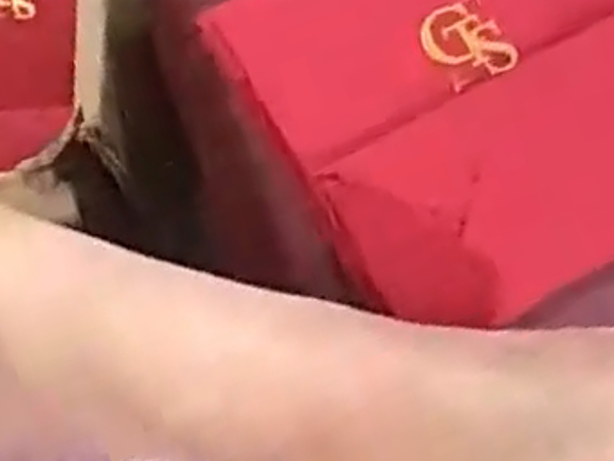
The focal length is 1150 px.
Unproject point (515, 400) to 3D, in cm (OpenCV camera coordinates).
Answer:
(3.8, 3.1, 20.7)

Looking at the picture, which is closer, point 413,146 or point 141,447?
point 141,447

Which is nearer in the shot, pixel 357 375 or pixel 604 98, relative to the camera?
pixel 357 375

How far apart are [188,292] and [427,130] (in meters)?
0.137

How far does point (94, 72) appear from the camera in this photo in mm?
551

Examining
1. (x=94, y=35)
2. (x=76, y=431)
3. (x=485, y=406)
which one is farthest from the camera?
(x=94, y=35)

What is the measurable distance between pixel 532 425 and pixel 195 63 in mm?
258

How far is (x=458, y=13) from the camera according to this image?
1.278 feet

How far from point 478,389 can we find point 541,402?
1.2 cm

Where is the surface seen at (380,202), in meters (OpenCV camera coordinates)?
(0.024, -0.009, 0.369)

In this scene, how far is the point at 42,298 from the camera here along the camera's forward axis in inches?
10.70

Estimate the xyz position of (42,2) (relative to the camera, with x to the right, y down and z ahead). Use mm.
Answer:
(-181, -156, 788)

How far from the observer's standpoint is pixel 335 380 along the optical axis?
8.86 inches

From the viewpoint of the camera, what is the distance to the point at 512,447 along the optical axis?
0.204 metres

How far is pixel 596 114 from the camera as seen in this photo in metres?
0.376

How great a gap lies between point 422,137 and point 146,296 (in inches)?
5.42

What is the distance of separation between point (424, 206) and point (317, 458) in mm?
163

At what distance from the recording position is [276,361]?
0.236 metres

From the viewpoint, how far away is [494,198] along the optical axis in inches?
14.58

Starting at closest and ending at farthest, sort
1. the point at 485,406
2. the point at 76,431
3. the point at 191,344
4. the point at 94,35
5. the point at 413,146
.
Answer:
the point at 485,406 < the point at 191,344 < the point at 76,431 < the point at 413,146 < the point at 94,35

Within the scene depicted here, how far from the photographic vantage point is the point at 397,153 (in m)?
0.370

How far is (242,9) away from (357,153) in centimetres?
7.5
